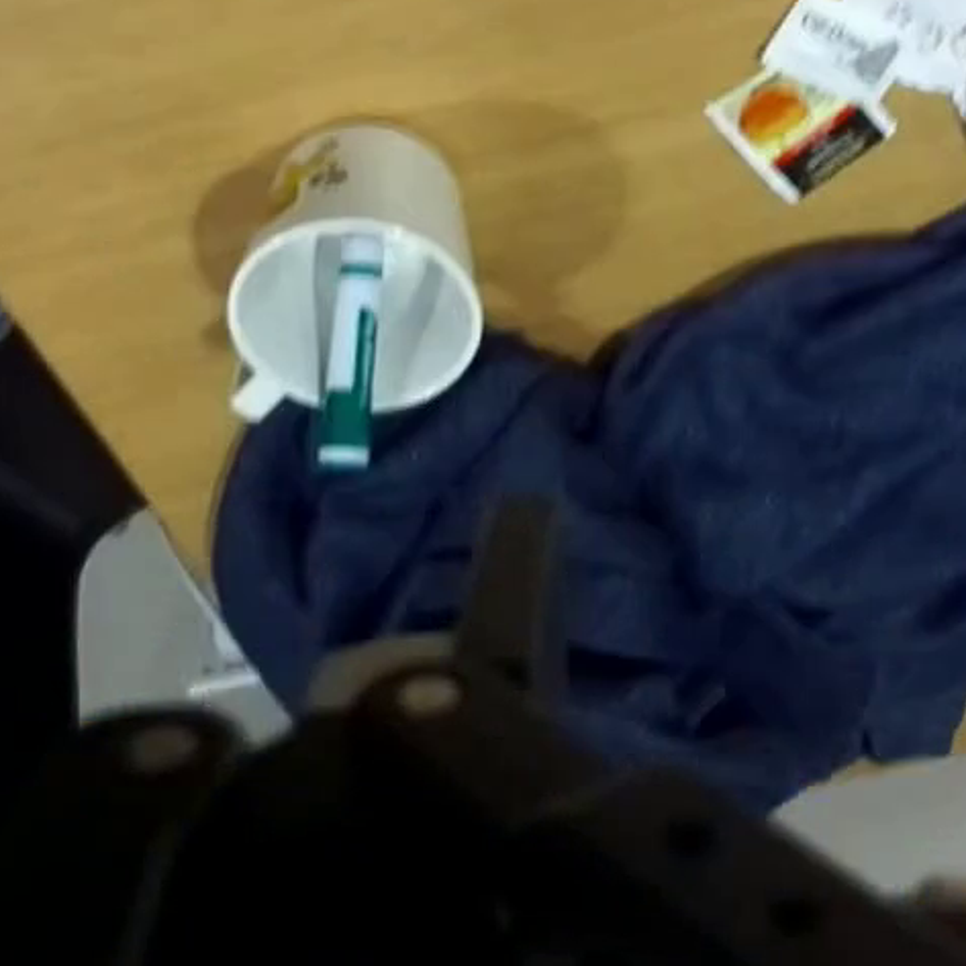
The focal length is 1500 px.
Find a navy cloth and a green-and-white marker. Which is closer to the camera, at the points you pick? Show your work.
Navy cloth: pixel (854, 462), depth ≈ 68.9 cm
Green-and-white marker: pixel (364, 252), depth ≈ 60.5 cm
Comparison: 60.5 < 68.9
Closer: green-and-white marker
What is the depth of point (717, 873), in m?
0.09
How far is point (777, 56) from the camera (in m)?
0.61
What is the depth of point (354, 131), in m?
0.60
